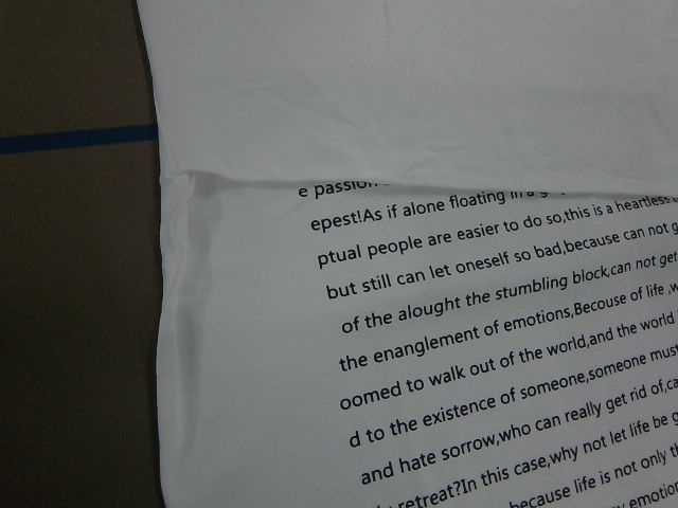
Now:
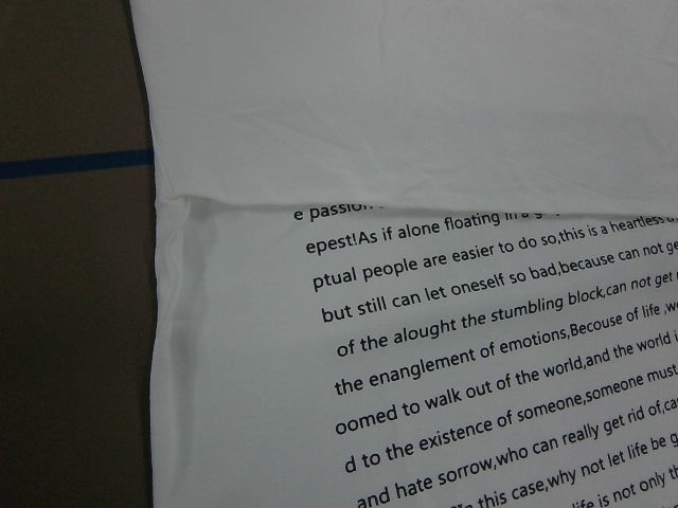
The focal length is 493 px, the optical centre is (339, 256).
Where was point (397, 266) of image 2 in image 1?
[402, 243]
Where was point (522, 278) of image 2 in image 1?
[527, 257]
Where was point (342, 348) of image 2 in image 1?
[347, 325]
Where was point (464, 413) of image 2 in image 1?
[468, 390]
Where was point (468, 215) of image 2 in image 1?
[473, 193]
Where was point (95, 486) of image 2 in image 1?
[103, 458]
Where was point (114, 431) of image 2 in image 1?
[121, 404]
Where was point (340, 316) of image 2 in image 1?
[345, 293]
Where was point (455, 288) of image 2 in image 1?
[459, 266]
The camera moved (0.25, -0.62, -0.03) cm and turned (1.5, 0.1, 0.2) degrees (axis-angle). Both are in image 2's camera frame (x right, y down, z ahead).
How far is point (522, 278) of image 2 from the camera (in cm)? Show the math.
In image 1: (527, 257)
Lens distortion: small
Corrected for the turn = (527, 257) rotated by (-1.5, -0.1, -0.2) degrees = (526, 269)
Shift in y = 269 - 278 = -9 px, too small to triangulate
Depth ~ 34.2 cm
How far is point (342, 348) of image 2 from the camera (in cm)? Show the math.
In image 1: (347, 325)
Lens distortion: small
Corrected for the turn = (347, 325) rotated by (-1.5, -0.1, -0.2) degrees = (346, 338)
Shift in y = 338 - 348 = -10 px
Pixels from centre = 338 - 256 = 82 px
Depth = (focal length * move down - pixels from centre * move ahead) / shift = (493 * (-0.62) - 82 * (-0.03)) / (-10) = (-305.66 - (-2.46)) / (-10) = -303.2 / (-10) = 30.3 cm
